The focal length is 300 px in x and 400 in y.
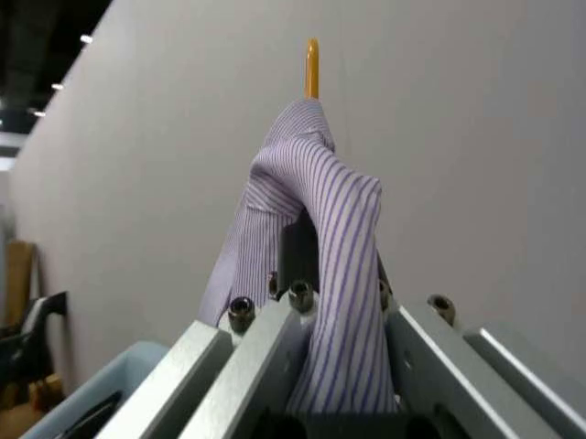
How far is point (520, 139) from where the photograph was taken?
1.505 ft

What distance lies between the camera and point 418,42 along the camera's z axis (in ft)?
1.753

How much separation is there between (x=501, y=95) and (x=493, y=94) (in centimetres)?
1.0

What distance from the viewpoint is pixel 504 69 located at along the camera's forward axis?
0.475m

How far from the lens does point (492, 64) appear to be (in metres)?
0.484

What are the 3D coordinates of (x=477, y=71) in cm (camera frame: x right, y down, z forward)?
(30.9, -18.4, 49.7)

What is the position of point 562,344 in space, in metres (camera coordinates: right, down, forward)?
(0.421, 0.146, 0.465)

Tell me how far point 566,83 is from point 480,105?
0.367ft

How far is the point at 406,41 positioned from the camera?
21.27 inches

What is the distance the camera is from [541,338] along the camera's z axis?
0.477 m

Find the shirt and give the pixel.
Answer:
[302,155]

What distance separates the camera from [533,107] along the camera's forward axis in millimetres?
460

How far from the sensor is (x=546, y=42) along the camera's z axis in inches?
17.81
